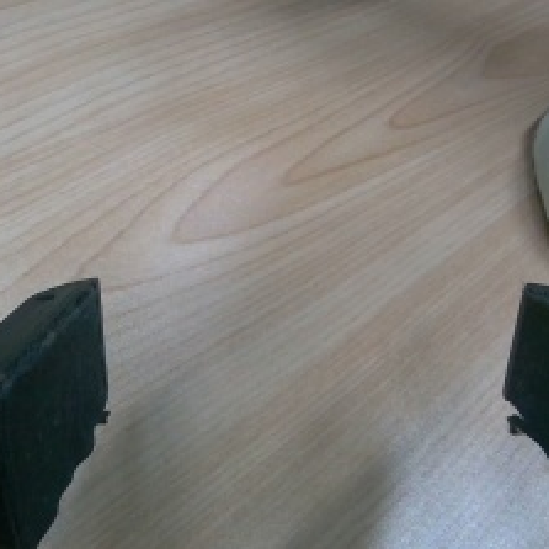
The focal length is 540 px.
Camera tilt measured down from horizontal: 54 deg
